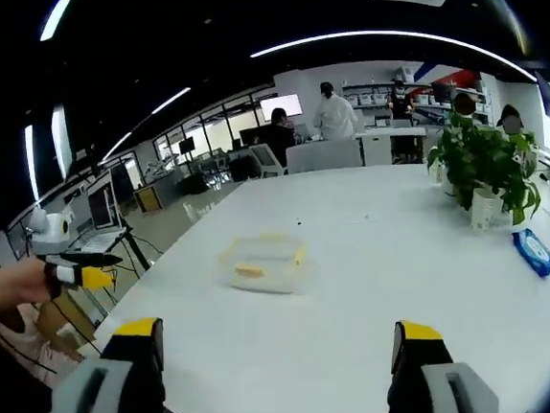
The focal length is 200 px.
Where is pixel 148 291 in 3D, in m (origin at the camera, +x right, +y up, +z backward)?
(-0.380, -0.245, -0.477)

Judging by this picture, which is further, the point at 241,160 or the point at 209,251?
the point at 241,160

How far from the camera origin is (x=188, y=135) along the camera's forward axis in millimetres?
5472

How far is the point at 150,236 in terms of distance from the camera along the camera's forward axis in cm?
303.9

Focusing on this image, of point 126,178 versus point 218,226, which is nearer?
point 218,226

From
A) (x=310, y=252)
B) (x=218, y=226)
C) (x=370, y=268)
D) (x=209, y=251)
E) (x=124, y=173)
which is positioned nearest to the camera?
(x=370, y=268)

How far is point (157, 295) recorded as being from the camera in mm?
453

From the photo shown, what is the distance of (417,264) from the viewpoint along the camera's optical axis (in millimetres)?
333

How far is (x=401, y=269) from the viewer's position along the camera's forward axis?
13.35 inches

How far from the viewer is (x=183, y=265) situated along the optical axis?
1.866 feet

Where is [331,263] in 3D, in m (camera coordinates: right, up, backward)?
(0.125, -0.126, -0.423)

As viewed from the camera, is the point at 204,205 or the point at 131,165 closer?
the point at 204,205

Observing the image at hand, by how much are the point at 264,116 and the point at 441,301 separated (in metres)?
3.032

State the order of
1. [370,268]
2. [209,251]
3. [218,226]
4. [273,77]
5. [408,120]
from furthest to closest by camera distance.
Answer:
[273,77] > [408,120] > [218,226] > [209,251] > [370,268]

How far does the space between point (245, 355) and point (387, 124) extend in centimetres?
521.0

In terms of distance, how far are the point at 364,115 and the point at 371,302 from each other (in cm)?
504.2

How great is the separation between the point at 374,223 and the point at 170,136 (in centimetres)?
654.8

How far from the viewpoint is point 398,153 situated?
3141 millimetres

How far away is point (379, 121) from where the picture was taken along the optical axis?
4.119 m

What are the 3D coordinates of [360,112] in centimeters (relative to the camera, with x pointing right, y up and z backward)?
(128.0, 145.5, -262.8)

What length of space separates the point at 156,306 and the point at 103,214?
0.542m

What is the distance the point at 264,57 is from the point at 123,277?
4899mm

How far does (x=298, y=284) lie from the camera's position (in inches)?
15.40
